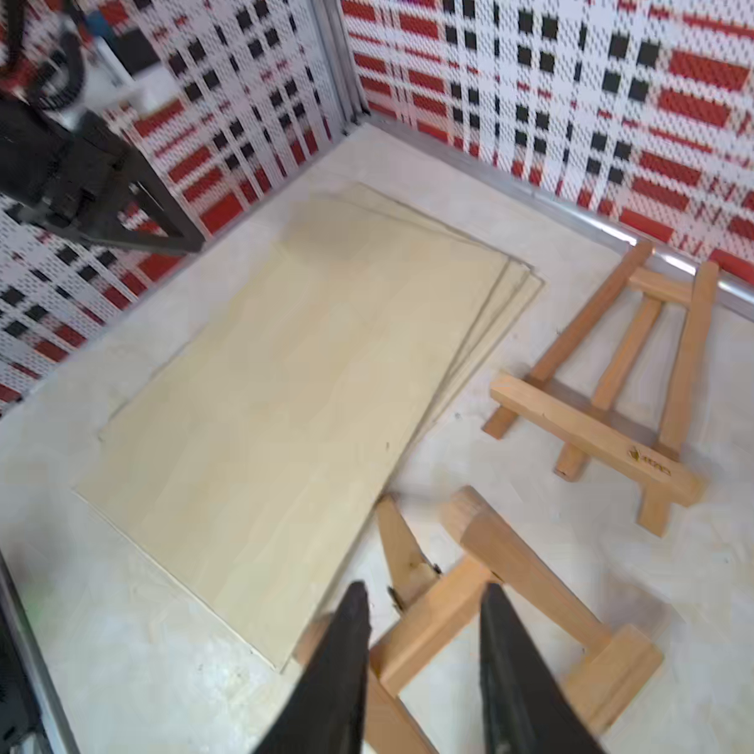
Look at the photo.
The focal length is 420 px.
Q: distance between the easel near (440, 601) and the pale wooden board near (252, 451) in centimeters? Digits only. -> 32
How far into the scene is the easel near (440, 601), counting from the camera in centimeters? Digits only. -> 18
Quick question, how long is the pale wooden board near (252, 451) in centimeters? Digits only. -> 46
